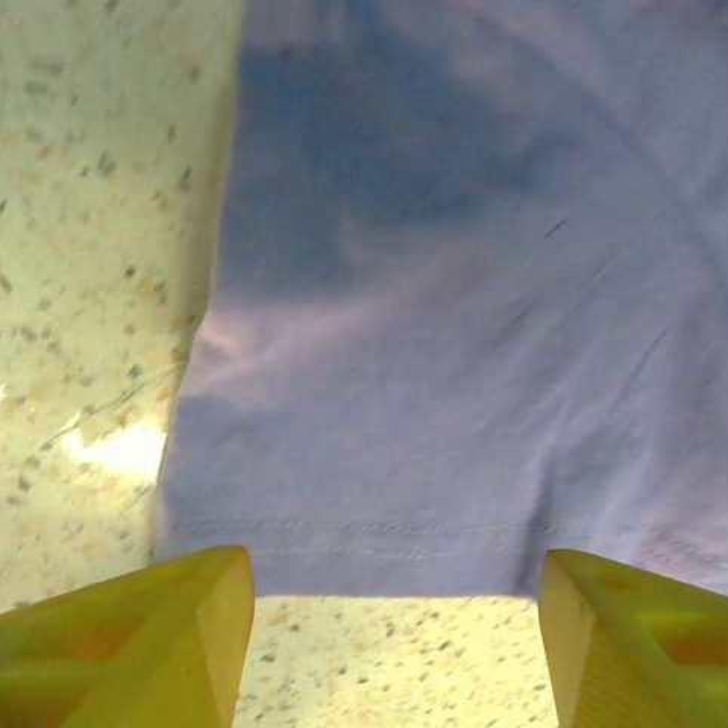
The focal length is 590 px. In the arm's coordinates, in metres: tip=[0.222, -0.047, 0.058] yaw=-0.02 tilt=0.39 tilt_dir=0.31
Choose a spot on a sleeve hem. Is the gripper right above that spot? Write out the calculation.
Sleeve hem: pixel (387, 536)
Going straight down, the gripper lands at: (317, 441)
Offset right in the picture ≈ 0.018 m
Offset up in the picture ≈ -0.031 m
Picture right, in the arm's axes = (cos(yaw), sin(yaw)) = (cos(-0.02), sin(-0.02)) = (1.000, -0.020)
Picture up, in the arm's axes = (-sin(yaw), cos(yaw)) = (0.020, 1.000)
Move = offset right × picture right + offset up × picture up = 0.018 × (1.000, -0.020) + (-0.031) × (0.020, 1.000) = (0.017, -0.031) m
Goal = tip + move = (0.222, -0.047) + (0.017, -0.031) = (0.239, -0.078) m
Distance to move = √(0.017² + (-0.031)²) = 0.035 m
Lined up (within 0.02 m)? 0.035 ≥ 0.02, so no
